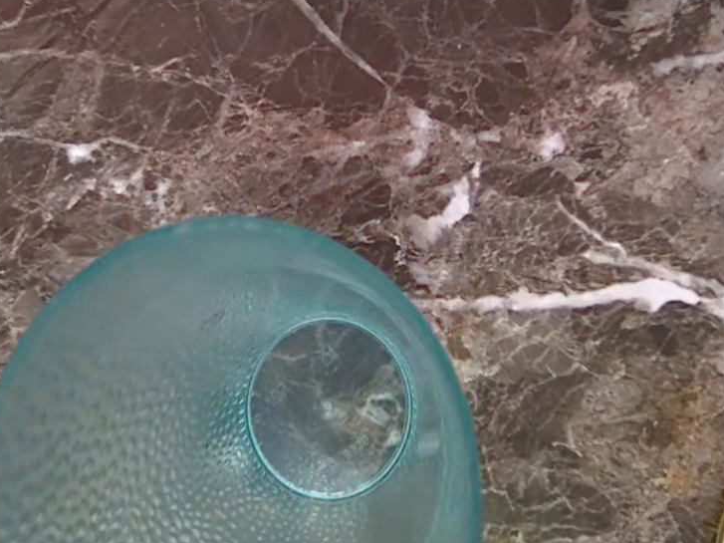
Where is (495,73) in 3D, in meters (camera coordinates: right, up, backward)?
(0.045, 0.062, -0.220)

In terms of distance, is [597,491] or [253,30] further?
[253,30]

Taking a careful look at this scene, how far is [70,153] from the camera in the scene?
9.19 inches

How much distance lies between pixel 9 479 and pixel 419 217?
0.14 m

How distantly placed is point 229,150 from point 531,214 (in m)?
0.10

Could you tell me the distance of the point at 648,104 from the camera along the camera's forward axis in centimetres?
21.4

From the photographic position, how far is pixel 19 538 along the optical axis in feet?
0.36

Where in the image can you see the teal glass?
(153, 452)

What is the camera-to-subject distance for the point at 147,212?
0.23 metres

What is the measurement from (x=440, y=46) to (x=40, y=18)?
0.14m

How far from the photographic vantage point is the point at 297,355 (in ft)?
0.72

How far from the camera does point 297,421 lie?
219 millimetres

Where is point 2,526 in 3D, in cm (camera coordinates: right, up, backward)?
(-5.7, -3.7, -11.0)

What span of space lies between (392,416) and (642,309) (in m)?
0.09

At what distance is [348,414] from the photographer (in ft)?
0.71

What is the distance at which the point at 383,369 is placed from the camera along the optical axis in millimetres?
218

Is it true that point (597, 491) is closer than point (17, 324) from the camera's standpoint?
Yes
